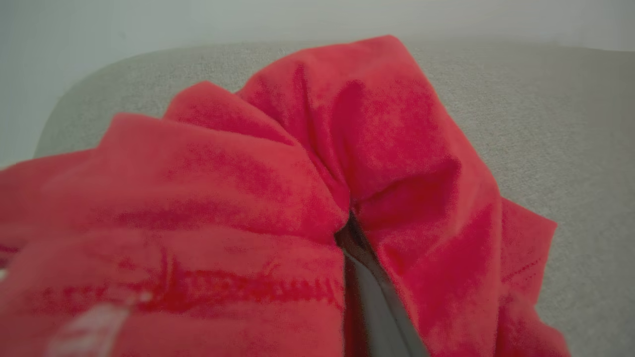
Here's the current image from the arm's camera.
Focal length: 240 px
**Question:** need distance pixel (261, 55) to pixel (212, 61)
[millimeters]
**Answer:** Around 37 millimeters.

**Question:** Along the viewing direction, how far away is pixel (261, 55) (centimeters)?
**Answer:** Around 18 centimeters.

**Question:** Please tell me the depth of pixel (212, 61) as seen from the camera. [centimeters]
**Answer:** Around 18 centimeters.

